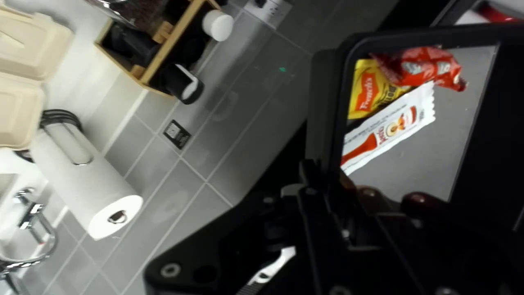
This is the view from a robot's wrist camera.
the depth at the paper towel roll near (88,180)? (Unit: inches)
Approximately 26.3 in.
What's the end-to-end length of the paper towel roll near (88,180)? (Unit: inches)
It measures roughly 11.8 in.
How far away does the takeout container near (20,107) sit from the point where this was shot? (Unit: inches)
Its depth is about 25.9 in.
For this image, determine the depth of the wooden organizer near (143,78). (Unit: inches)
Around 26.6 in.
